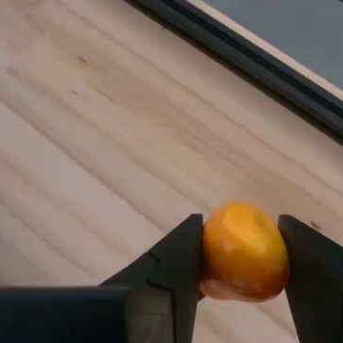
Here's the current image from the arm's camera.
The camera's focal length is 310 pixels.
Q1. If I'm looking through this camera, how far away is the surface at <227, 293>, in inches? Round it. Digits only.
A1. 4

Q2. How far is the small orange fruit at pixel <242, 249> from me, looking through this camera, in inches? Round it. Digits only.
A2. 3

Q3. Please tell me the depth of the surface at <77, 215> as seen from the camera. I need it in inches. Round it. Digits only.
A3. 9

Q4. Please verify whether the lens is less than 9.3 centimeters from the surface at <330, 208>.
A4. nope

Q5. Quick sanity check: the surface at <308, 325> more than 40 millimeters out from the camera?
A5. yep

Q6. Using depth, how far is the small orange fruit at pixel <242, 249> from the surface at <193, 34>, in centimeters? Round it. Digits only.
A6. 21

